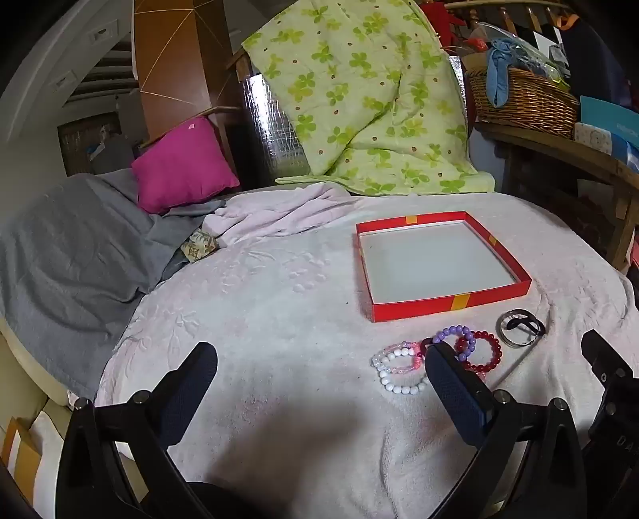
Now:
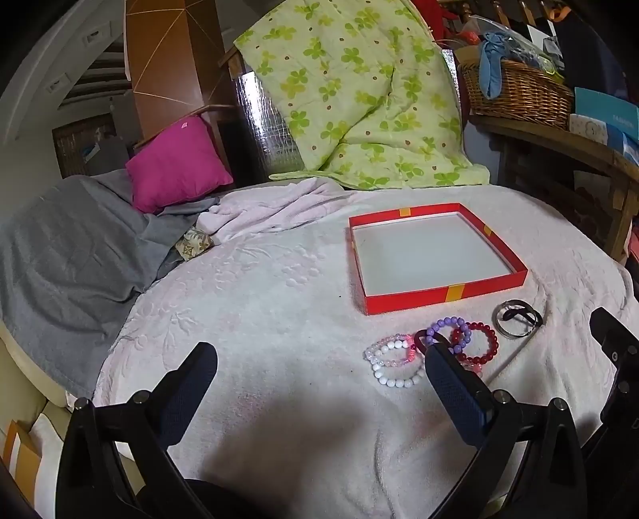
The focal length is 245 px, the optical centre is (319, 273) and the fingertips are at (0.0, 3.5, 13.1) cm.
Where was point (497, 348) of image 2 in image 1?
[501, 356]
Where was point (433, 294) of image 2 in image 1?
[439, 302]
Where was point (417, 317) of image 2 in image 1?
[422, 325]
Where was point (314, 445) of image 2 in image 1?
[317, 449]
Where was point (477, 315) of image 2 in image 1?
[481, 324]
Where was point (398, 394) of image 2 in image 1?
[404, 400]
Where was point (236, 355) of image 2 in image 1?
[242, 360]
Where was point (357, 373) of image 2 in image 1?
[364, 379]
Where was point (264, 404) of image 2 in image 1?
[270, 409]
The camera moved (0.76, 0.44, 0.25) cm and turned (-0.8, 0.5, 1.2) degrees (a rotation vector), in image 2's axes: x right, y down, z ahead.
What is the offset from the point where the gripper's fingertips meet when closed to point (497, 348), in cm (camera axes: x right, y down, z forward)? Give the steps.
Same point in image 1: (501, 356)
Lens distortion: too large to triangulate
Estimated depth ≈ 22.4 cm
Right of the camera ≈ 21.2 cm
Down from the camera ≈ 8.8 cm
From the fingertips = (right, down, depth) - fingertips = (21.2, 8.8, 22.4) - (0.0, 3.5, 13.1) = (21.2, 5.3, 9.3) cm
Would closing now pinch that exact spot? no
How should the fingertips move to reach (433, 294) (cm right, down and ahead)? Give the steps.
Same point in image 1: (439, 302)
Lens distortion: small
Corrected for the turn = (439, 302) rotated by (0.8, -0.5, -1.2) degrees = (437, 296)
Parallax in x = 437 - 433 = 4 px, too small to triangulate
Estimated depth ≈ 29.4 cm
Right of the camera ≈ 14.9 cm
Down from the camera ≈ 2.6 cm
From the fingertips = (right, down, depth) - fingertips = (14.9, 2.6, 29.4) - (0.0, 3.5, 13.1) = (14.9, -0.9, 16.3) cm
Would closing now pinch that exact spot? no
